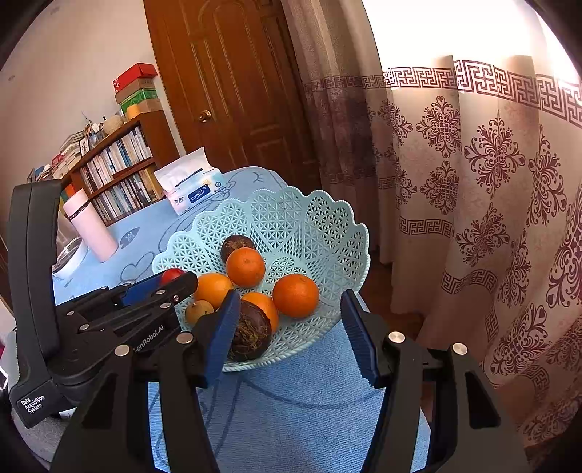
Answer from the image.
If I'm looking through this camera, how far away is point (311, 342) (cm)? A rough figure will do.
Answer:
12
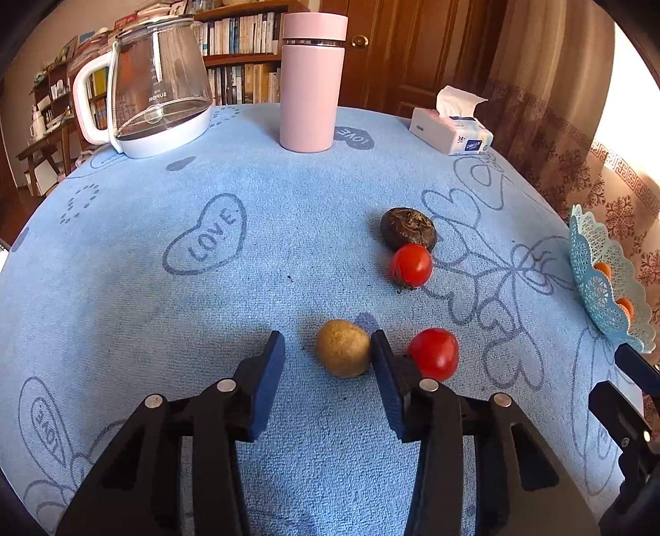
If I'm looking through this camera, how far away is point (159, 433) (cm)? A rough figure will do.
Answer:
5
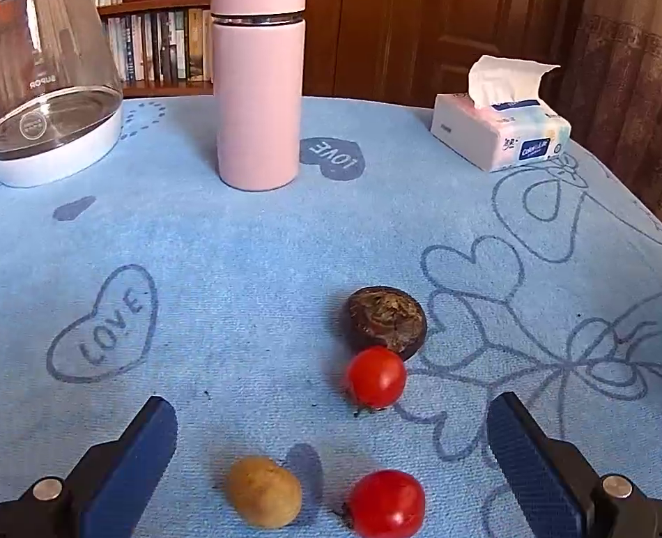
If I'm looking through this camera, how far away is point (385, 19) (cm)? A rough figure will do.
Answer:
107
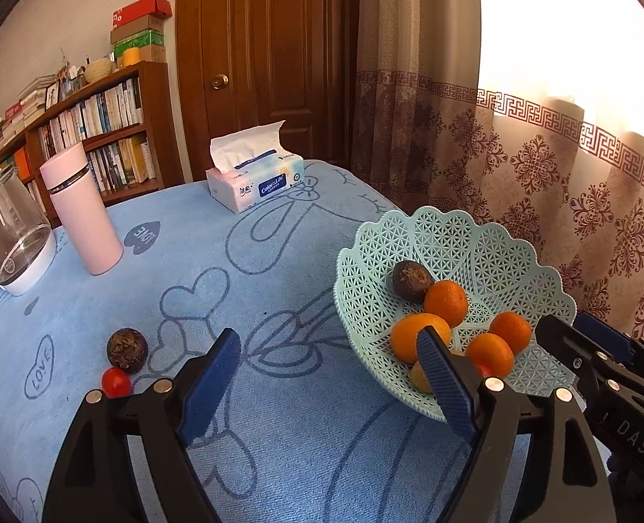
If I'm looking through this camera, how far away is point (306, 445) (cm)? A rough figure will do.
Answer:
14
